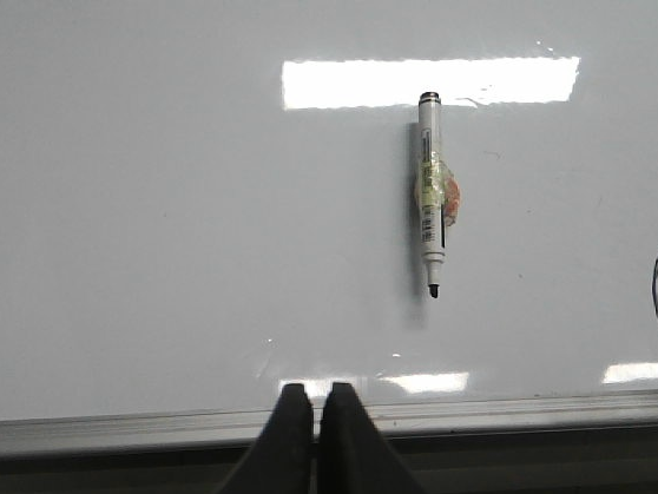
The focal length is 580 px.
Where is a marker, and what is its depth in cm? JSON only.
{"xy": [436, 189], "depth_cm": 35.7}
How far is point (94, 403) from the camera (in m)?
0.325
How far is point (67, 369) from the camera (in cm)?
32.8
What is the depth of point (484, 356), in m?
0.357
